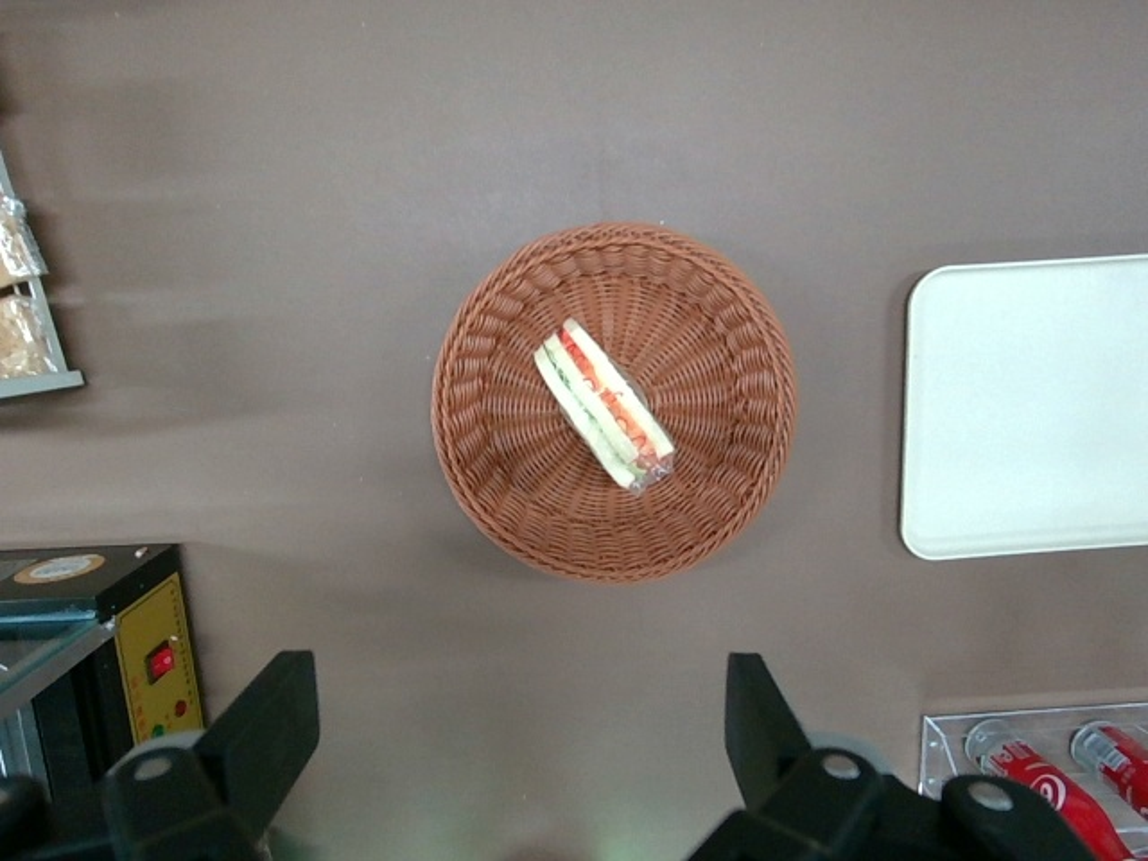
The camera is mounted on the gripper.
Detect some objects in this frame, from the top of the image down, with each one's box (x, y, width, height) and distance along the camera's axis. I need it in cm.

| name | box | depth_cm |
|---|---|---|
| gray rack | [0, 152, 84, 246] | 54.0 |
| brown wicker basket | [432, 224, 364, 359] | 59.0 |
| white tray | [900, 255, 248, 305] | 62.4 |
| plastic-wrapped bread | [0, 294, 57, 84] | 54.2 |
| plastic-wrapped bread | [535, 319, 139, 174] | 51.1 |
| red soda bottle | [965, 719, 169, 142] | 65.8 |

